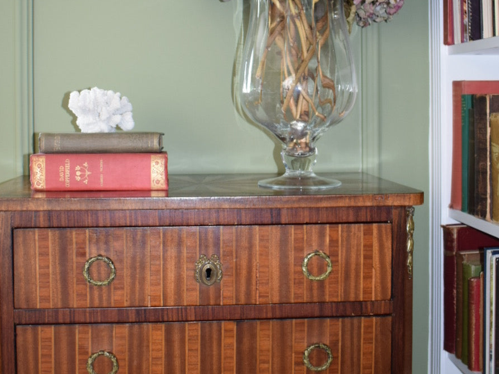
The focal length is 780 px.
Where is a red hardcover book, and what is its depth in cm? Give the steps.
Location: (100, 172)
Opposite edges: (31, 172), (167, 170)
Span in the image = sqrt((167 - 31)**2 + (172 - 170)**2) = 136 px
Actual span ~ 21.4 cm
Depth = focal length * actual span / span in the image = 780 * 21.4 / 136 = 122.7 cm
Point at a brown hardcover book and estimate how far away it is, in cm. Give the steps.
Location: (449, 270)
Opposite edges: (444, 351), (465, 225)
Span in the image = sqrt((465 - 444)**2 + (351 - 225)**2) = 128 px
Actual span ~ 23.8 cm
Depth = focal length * actual span / span in the image = 780 * 23.8 / 128 = 145.0 cm
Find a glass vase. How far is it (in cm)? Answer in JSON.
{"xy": [297, 63], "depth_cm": 126.1}
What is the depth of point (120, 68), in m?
1.538
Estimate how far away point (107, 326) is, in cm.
118.3
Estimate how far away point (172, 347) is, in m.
1.188
